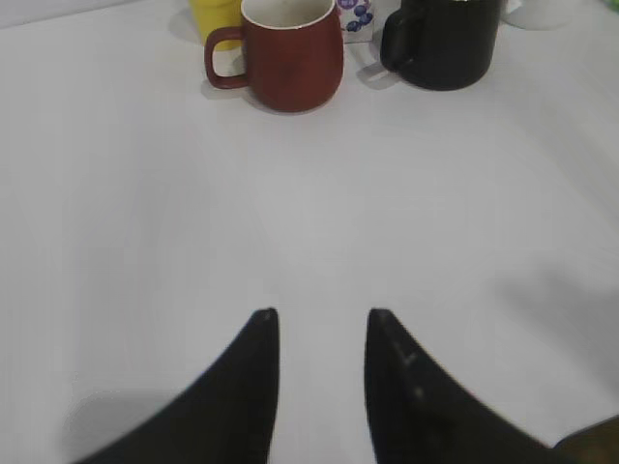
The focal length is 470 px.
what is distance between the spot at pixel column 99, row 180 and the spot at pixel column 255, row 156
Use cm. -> Around 12.7 cm, point to point.
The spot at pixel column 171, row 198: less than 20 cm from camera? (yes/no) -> no
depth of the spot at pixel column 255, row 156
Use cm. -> I'd estimate 39.3 cm.
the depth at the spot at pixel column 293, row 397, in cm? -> Looks like 27.1 cm.
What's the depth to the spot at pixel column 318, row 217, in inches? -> Somewhere near 13.7 in.
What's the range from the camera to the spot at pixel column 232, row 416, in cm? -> 7.3 cm or so.
